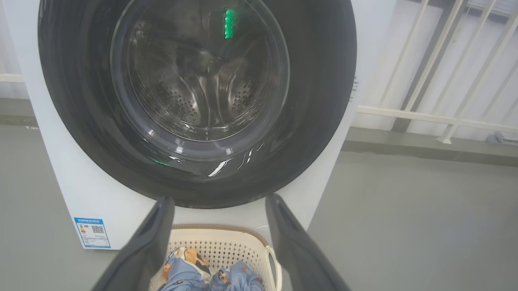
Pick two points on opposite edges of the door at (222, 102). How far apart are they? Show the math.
Physical size ≈ 46.6 cm
Edge pixels: (53, 102), (348, 102)
Size in pixels = 348 - 53 = 295 px
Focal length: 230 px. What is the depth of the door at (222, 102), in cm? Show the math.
Distance from the camera = focal length · physical size / size in pixels = 230 · 46.6 / 295 = 36.3 cm
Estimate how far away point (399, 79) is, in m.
1.24
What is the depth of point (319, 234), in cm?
73.9
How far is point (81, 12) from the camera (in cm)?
30.8
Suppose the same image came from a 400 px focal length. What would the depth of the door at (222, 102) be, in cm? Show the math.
Distance from the camera = focal length · physical size / size in pixels = 400 · 46.6 / 295 = 63.2 cm
